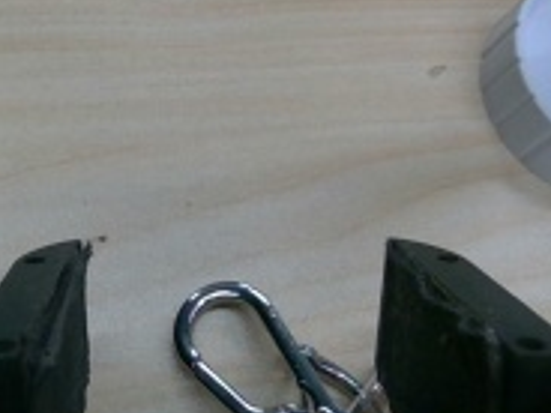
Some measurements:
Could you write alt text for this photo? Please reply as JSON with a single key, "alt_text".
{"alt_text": "A shiny metal carabiner lies on a pale wooden surface between two black gripper fingers, with part of a round grey and white object in the top right corner."}
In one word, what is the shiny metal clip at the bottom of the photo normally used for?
Fastening
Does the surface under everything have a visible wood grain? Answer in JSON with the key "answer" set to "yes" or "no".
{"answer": "yes"}
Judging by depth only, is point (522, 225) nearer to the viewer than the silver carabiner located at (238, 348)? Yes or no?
No
